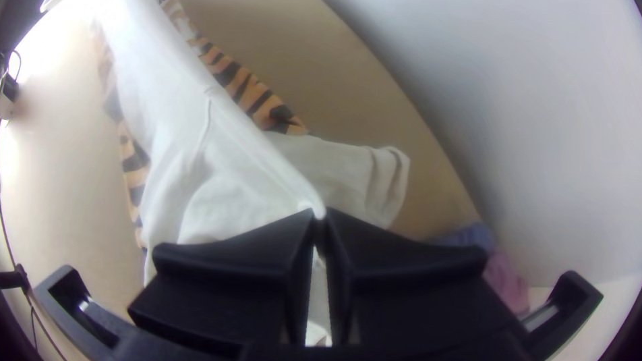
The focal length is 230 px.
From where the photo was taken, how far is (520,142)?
1.122ft

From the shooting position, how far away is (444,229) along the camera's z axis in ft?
1.00

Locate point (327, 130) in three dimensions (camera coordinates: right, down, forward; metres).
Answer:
(0.008, -0.059, 0.272)

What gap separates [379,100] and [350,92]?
45 mm

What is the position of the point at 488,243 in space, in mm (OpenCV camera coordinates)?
(227, 94, 249)

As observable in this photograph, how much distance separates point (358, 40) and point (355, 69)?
0.06 m

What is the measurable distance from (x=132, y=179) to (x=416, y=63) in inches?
21.72

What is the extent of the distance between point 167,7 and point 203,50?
13.1cm

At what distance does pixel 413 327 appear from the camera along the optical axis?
31 mm

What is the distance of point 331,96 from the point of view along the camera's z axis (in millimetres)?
281

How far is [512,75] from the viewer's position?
0.932 feet

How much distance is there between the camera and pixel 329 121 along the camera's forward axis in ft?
0.90

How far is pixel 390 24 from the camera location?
16.61 inches

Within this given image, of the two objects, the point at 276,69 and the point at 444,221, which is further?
the point at 444,221

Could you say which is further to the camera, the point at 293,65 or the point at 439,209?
the point at 439,209

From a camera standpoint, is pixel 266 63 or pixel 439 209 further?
pixel 439 209

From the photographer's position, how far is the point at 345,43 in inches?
11.98
